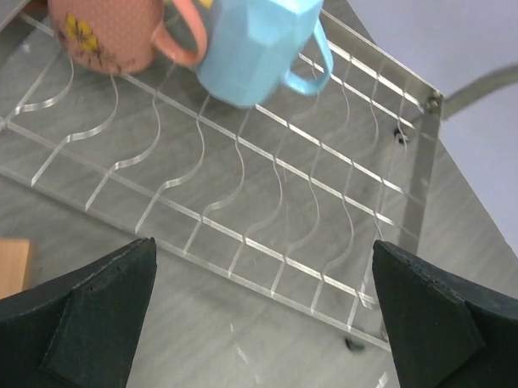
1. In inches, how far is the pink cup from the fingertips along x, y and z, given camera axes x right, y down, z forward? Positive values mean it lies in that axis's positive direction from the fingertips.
(-4.4, -5.7, 4.4)
